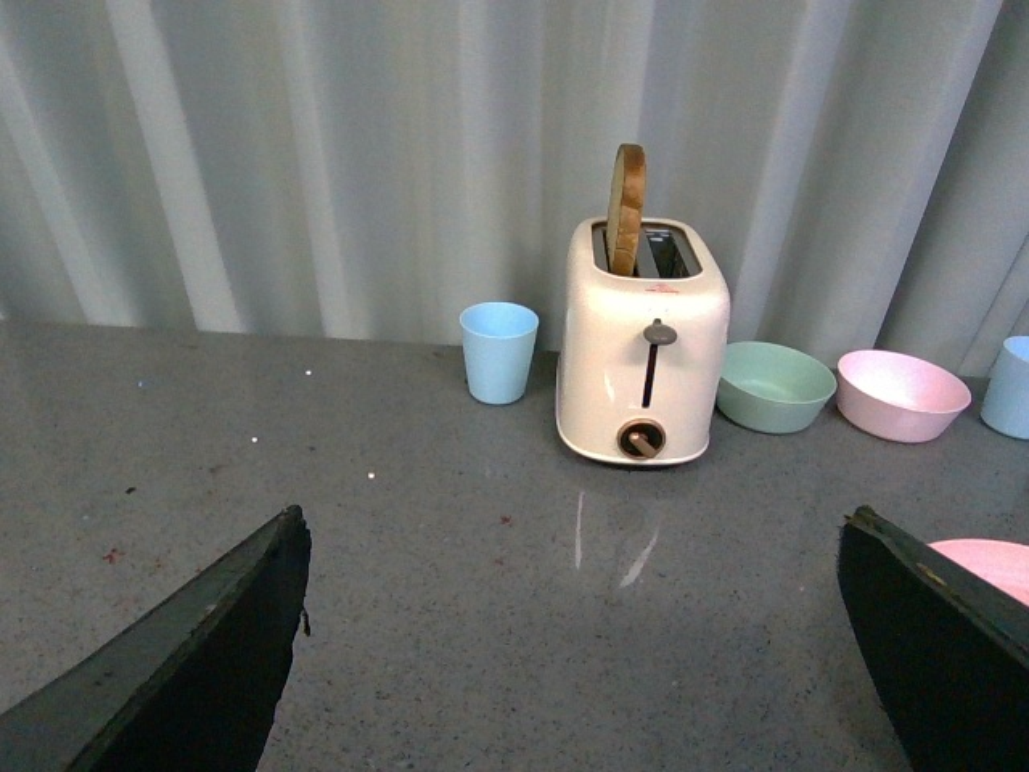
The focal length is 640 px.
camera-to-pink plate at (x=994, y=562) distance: 44 centimeters
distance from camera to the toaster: 47 centimeters
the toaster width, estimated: 13 centimeters
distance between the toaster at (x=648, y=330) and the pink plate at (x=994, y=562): 29 centimeters
